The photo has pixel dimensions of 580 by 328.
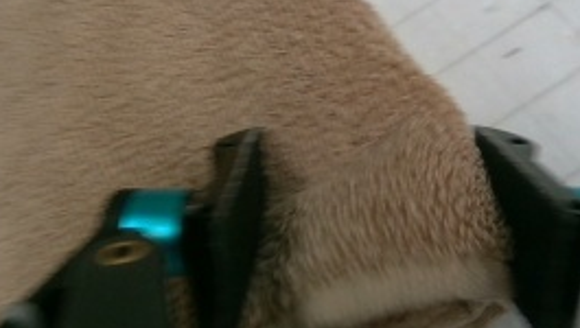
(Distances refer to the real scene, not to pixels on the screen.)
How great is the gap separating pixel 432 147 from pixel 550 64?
49 mm

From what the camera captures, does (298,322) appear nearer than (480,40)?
Yes

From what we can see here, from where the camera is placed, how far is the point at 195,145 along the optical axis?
0.345 ft

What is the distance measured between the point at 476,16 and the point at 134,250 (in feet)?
0.338

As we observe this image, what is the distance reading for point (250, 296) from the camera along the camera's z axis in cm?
8.6

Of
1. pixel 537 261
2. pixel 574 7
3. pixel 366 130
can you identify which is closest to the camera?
pixel 537 261

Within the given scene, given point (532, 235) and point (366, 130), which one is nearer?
point (532, 235)

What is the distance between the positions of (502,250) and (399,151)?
0.082ft

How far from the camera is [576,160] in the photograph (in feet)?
0.337

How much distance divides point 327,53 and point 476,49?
4.2 centimetres

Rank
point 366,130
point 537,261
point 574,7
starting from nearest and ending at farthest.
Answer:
1. point 537,261
2. point 366,130
3. point 574,7

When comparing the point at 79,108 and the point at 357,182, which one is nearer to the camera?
the point at 357,182

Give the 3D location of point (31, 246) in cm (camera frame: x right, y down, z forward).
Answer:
(-5.9, 1.9, 11.3)

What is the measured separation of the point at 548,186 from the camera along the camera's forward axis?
7.2cm

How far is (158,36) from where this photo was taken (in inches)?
5.02

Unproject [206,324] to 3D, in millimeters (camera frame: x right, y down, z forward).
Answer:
(-13, 26, 77)

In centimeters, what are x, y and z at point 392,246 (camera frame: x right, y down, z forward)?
(1.8, 1.4, 8.3)

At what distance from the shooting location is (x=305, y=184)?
3.75 inches

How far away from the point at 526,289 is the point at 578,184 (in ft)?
0.124

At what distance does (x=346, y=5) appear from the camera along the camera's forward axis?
0.115 metres

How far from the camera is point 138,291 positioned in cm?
6.1

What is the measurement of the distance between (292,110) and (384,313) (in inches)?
1.75

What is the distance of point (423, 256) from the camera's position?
0.267 feet
